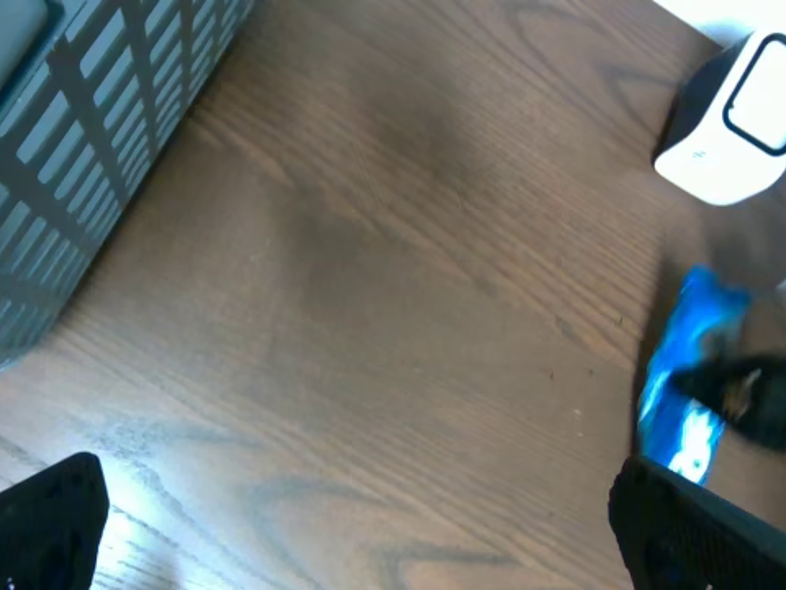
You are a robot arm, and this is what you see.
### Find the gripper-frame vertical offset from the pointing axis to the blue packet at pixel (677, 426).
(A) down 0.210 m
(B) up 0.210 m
A

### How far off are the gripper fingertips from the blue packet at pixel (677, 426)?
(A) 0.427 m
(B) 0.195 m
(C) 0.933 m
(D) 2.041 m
A

